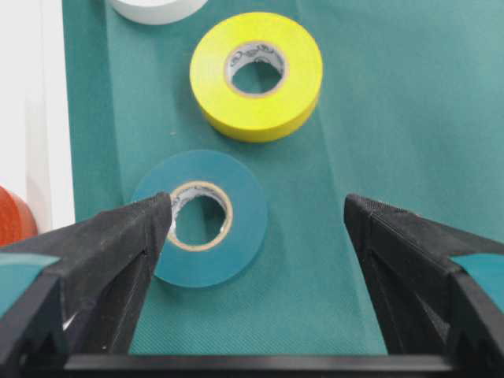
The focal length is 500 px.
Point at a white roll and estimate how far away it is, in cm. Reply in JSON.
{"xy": [151, 12], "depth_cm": 30.5}
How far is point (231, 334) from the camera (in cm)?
25.4
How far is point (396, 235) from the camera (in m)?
0.118
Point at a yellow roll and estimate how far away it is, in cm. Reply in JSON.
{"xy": [246, 38], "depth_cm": 28.7}
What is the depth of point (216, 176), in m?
0.263
